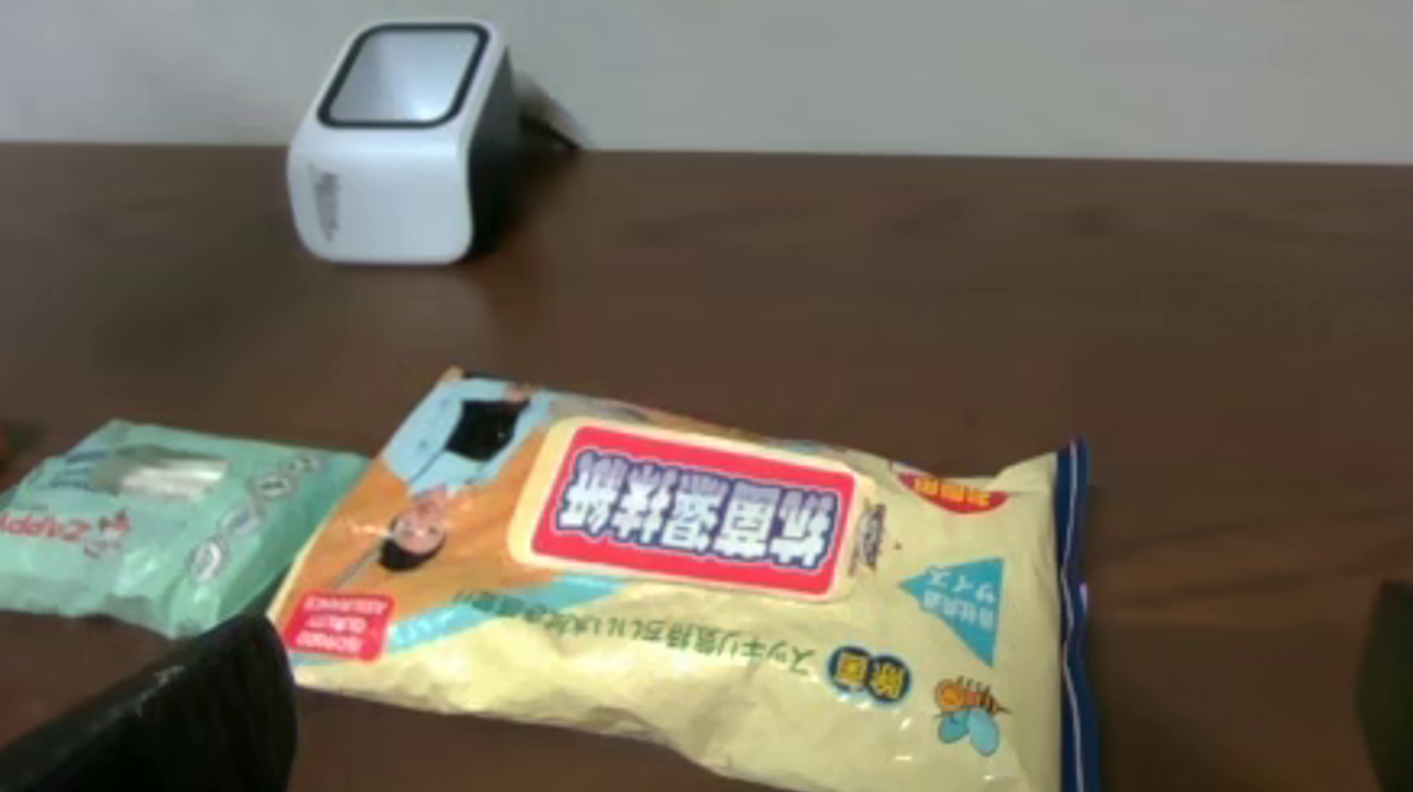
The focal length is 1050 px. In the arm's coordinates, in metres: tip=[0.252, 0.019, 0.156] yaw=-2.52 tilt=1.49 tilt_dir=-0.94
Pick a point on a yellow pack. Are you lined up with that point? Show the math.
Yellow pack: pixel (596, 564)
Going straight down, the gripper lands: below the image
Gap right in the image ≈ -0.056 m
Gap up in the image ≈ 0.138 m
Image right, in the arm's axes = (cos(yaw), sin(yaw)) = (cos(-2.52), sin(-2.52)) = (-0.813, -0.582)
Image up, in the arm's axes = (-sin(yaw), cos(yaw)) = (0.582, -0.813)
Move = gap right × image right + gap up × image up = -0.056 × (-0.813, -0.582) + 0.138 × (0.582, -0.813) = (0.126, -0.080) m
Target = tip + move = (0.252, 0.019) + (0.126, -0.080) = (0.378, -0.061) m
Length of the move = √(0.126² + (-0.080)²) = 0.149 m
Lined up (within 0.02 m)? 0.149 ≥ 0.02, so no
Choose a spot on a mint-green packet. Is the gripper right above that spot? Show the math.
Mint-green packet: pixel (150, 528)
Going straight down, the gripper lands: below the image
Gap right in the image ≈ -0.194 m
Gap up in the image ≈ 0.166 m
Image right, in the arm's axes = (cos(yaw), sin(yaw)) = (cos(-2.52), sin(-2.52)) = (-0.813, -0.582)
Image up, in the arm's axes = (-sin(yaw), cos(yaw)) = (0.582, -0.813)
Move = gap right × image right + gap up × image up = -0.194 × (-0.813, -0.582) + 0.166 × (0.582, -0.813) = (0.254, -0.022) m
Target = tip + move = (0.252, 0.019) + (0.254, -0.022) = (0.506, -0.003) m
Length of the move = √(0.254² + (-0.022)²) = 0.255 m
Lined up (within 0.02 m)? 0.255 ≥ 0.02, so no
